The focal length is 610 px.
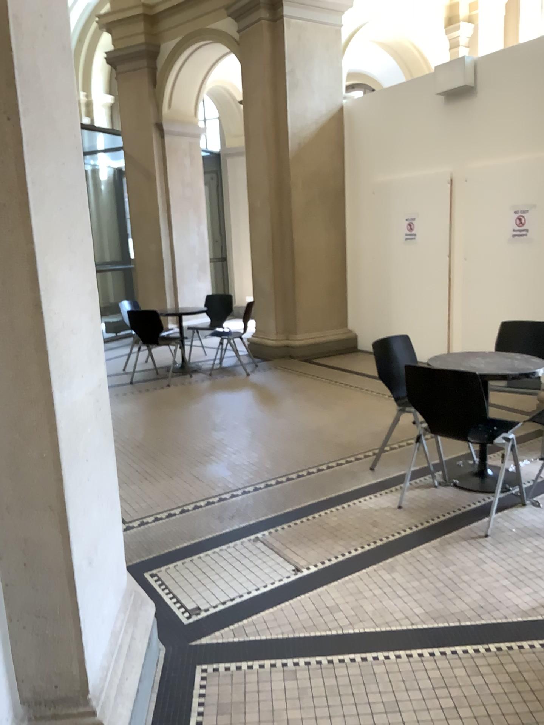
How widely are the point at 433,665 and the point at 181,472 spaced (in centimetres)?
222

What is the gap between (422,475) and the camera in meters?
3.69

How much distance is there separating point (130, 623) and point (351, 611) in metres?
0.89

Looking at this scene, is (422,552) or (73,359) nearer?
(73,359)

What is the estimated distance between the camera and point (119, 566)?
2.04m

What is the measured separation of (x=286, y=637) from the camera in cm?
227

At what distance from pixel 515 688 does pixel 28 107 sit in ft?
7.23

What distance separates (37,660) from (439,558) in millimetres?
1817

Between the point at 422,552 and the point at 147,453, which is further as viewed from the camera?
the point at 147,453

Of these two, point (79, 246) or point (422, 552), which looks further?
point (422, 552)

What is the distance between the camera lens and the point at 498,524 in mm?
3078

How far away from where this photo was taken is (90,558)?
174 cm

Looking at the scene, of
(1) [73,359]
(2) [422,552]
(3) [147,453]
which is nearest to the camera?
(1) [73,359]

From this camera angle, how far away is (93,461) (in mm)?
1819

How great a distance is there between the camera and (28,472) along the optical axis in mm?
1497

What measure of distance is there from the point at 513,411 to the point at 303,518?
129 cm

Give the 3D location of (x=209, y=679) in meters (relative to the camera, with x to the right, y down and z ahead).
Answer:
(-0.21, 1.08, 2.06)

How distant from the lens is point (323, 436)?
14.8 ft

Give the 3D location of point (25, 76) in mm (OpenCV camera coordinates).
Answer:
(-569, -653, 1396)

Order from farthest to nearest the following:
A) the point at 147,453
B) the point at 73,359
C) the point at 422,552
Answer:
the point at 147,453 → the point at 422,552 → the point at 73,359

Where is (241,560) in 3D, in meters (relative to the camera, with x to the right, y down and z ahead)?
(-0.15, 0.93, 2.83)

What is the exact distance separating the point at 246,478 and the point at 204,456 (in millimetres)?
546

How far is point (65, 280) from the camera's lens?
1633mm
